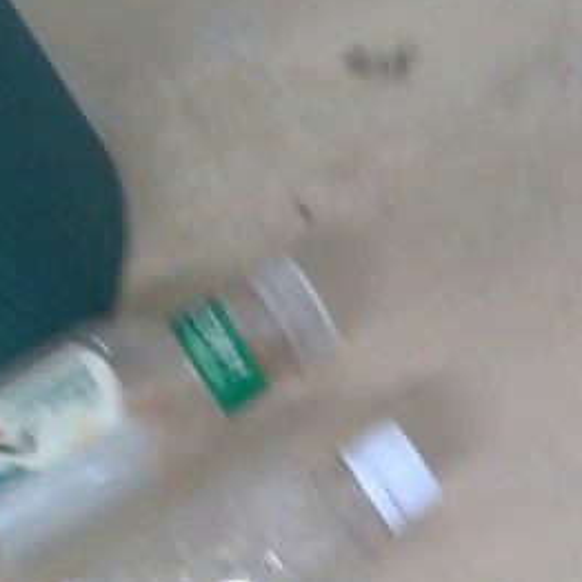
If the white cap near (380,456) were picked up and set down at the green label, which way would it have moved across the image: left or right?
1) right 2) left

2

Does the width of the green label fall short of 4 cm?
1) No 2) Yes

2

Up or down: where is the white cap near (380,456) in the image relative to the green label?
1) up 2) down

2

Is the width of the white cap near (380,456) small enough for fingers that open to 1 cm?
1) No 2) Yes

1

